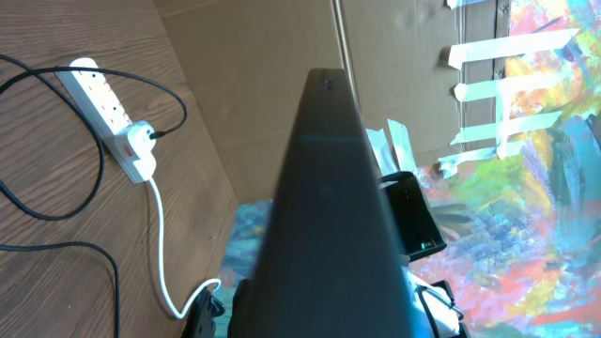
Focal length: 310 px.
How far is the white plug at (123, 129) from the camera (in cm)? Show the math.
Real size ≈ 18.4 cm
Edge pixels: (83, 72), (153, 171)
Size in pixels = √((153 - 83)² + (171 - 72)²) = 121 px
Depth = focal length · real size / size in pixels = 310 · 18.4 / 121 = 47.1 cm
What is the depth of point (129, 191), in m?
0.506
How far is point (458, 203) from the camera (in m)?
1.072
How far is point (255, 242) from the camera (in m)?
1.143
